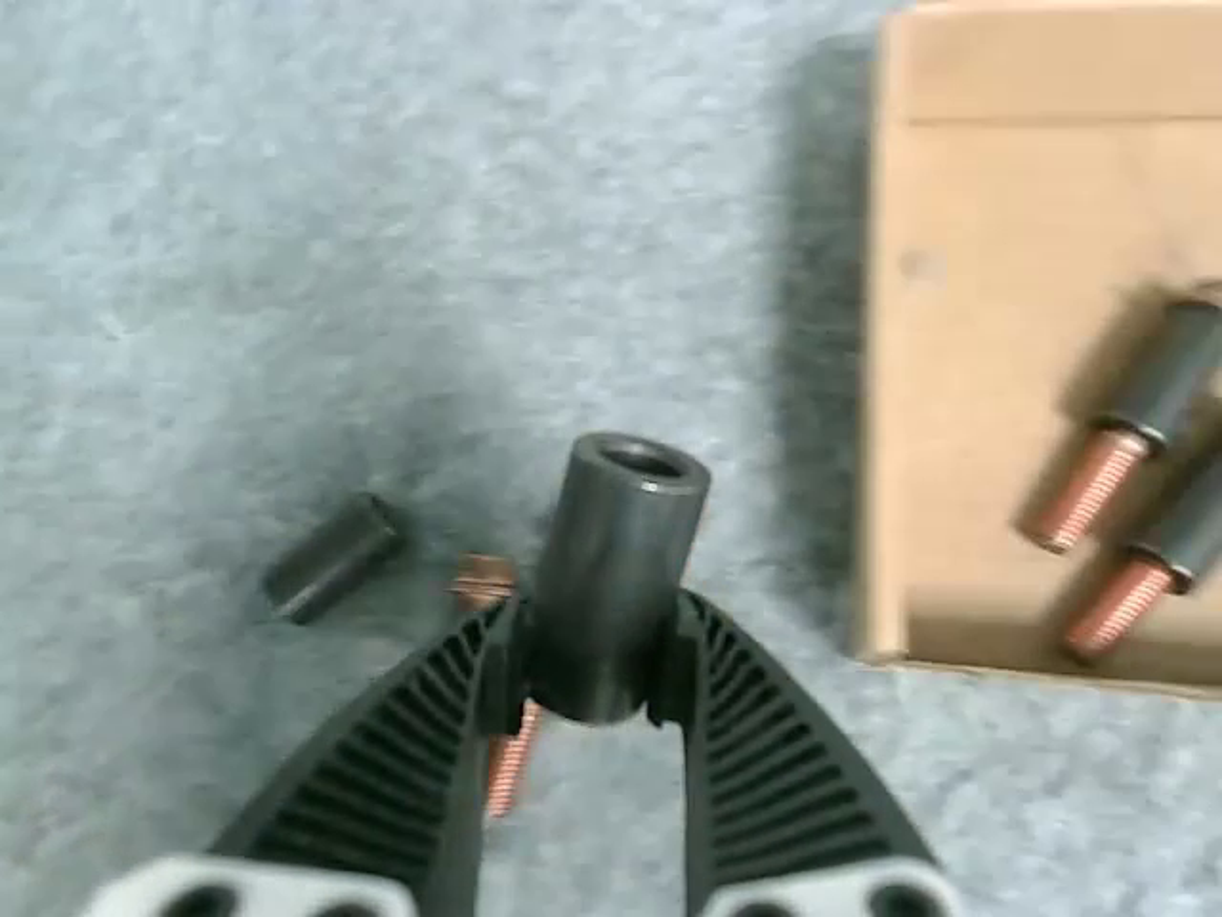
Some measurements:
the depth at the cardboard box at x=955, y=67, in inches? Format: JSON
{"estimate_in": 8.7}
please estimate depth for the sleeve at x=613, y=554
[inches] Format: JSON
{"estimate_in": 4.3}
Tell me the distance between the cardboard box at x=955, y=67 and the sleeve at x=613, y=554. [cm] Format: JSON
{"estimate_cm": 18.0}
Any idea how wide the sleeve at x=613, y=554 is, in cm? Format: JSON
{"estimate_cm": 1.9}
